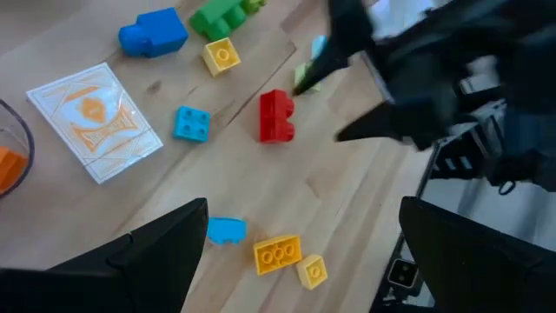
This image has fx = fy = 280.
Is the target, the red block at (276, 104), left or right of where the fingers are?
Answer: left
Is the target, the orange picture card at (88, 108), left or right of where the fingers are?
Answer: left
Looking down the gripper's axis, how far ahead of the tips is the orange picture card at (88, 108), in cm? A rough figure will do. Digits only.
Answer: 15
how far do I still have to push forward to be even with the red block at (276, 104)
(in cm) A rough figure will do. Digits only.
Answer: 25
